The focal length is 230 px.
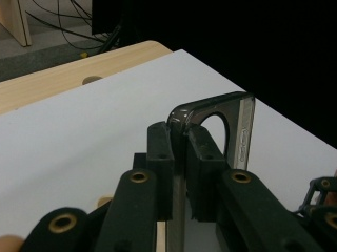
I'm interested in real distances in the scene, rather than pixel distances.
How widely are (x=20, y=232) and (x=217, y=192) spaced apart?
0.791ft

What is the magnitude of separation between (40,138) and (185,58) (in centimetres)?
36.8

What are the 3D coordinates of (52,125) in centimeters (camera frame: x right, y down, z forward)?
(-17.0, -0.1, 32.4)

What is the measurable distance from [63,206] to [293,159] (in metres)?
0.36

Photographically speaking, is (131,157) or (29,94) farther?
(29,94)

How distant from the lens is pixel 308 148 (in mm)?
424

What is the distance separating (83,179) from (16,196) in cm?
7.5

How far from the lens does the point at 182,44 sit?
1.21 meters

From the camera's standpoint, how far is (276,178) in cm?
36.1

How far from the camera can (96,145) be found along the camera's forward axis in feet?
1.05

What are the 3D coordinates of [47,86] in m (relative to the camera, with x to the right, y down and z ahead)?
(-0.218, -0.072, 0.402)

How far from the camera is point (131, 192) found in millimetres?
64

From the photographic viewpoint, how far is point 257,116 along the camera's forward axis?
453mm

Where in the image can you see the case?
(229, 118)

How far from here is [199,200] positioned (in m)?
0.08

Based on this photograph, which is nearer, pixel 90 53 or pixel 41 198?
pixel 41 198

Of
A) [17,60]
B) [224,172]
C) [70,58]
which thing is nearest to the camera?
[224,172]

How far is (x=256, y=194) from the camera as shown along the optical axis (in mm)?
62
